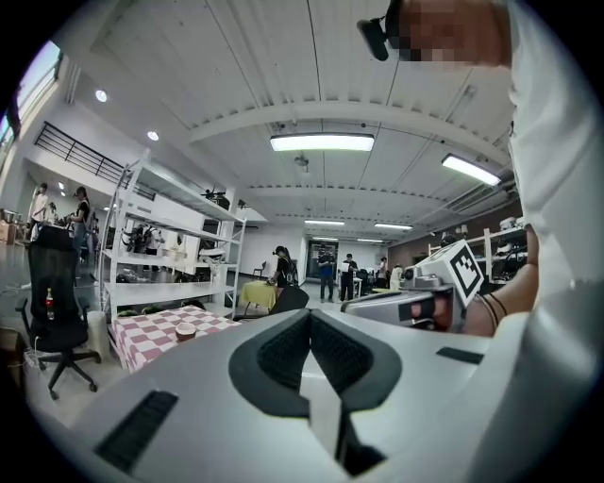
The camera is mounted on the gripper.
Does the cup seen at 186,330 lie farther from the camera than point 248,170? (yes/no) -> no
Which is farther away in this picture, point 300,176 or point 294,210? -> Point 294,210 sits farther back.
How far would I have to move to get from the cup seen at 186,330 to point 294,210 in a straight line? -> Best guess: 4.45 m.
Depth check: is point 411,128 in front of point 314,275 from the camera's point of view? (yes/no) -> yes
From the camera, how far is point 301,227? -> The depth is 5.34 m.
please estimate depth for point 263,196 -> Close to 3.77 m.
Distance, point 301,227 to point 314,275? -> The distance is about 1.91 m.
